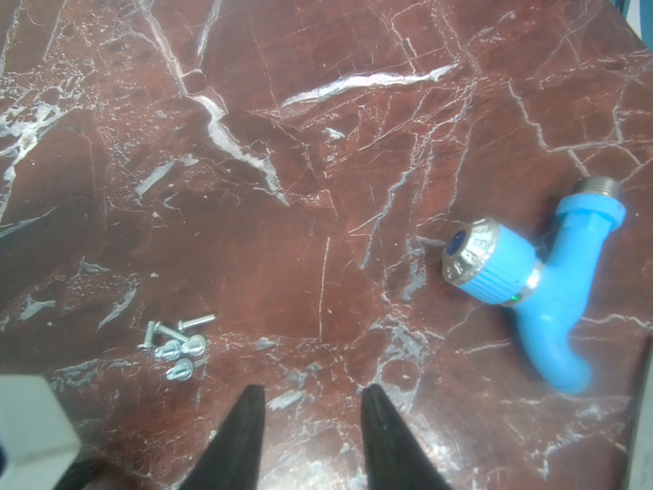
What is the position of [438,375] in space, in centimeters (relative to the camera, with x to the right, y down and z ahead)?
(6.4, 7.0, 16.4)

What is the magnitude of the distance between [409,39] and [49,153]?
0.291 m

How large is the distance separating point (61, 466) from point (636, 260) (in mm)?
282

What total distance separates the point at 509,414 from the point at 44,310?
0.296 meters

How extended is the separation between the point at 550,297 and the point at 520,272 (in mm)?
22

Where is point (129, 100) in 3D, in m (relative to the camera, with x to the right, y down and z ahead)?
(-0.157, -0.107, 0.209)

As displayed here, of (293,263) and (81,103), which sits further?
(81,103)

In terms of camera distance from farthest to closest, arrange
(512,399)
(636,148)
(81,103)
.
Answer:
(81,103) > (636,148) > (512,399)

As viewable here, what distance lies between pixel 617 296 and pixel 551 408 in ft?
0.239

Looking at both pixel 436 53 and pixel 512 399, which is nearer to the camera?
pixel 512 399

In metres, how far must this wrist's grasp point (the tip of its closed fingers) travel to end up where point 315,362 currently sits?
0.073

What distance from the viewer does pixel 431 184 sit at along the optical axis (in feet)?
0.617

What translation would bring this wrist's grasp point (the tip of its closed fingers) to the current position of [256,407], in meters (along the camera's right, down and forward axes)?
(-0.017, -0.003, -0.011)

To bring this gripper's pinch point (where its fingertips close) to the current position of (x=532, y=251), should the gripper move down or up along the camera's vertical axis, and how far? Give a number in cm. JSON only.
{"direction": "up", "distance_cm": 4.6}

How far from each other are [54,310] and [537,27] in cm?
39.2

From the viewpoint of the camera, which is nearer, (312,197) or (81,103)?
(312,197)

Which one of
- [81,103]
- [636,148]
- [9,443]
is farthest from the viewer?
[81,103]

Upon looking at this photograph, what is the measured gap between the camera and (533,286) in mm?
143

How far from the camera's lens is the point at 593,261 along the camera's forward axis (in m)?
0.155

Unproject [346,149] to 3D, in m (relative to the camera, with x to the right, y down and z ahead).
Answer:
(0.013, -0.063, 0.195)

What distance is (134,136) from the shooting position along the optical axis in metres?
0.202

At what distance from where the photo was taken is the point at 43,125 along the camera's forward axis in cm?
20.7

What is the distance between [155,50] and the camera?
21.9 centimetres

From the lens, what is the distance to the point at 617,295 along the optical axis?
171 millimetres

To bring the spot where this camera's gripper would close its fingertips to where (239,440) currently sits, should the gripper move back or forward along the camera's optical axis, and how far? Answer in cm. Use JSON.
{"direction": "back", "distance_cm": 2.7}

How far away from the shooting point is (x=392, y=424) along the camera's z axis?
76 mm

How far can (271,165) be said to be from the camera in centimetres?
19.4
